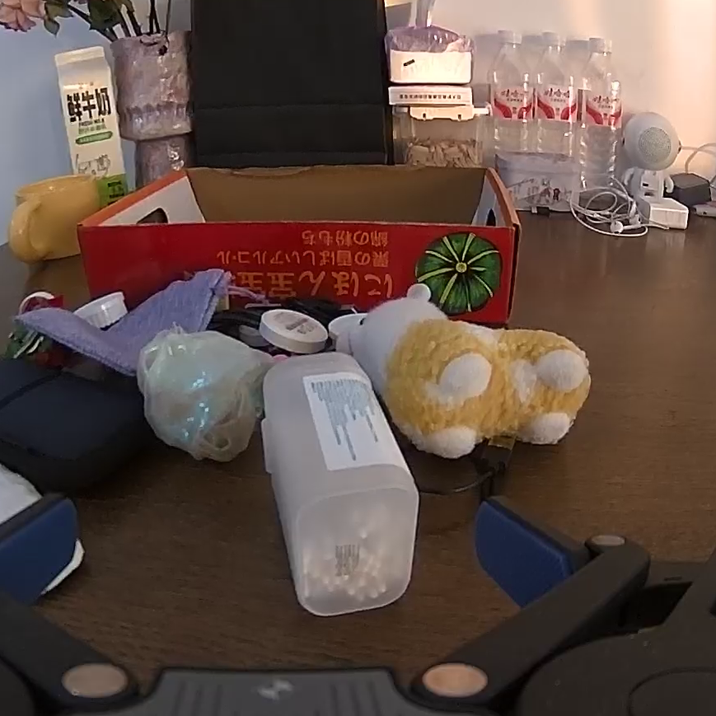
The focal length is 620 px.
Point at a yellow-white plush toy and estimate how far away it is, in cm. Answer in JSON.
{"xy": [456, 385], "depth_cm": 26.1}
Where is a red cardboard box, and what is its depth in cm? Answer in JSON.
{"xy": [350, 236], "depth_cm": 40.9}
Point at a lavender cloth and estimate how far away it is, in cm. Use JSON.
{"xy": [185, 306], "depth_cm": 39.9}
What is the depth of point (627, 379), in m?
0.34
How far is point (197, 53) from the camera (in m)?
0.74
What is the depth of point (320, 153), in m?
0.76
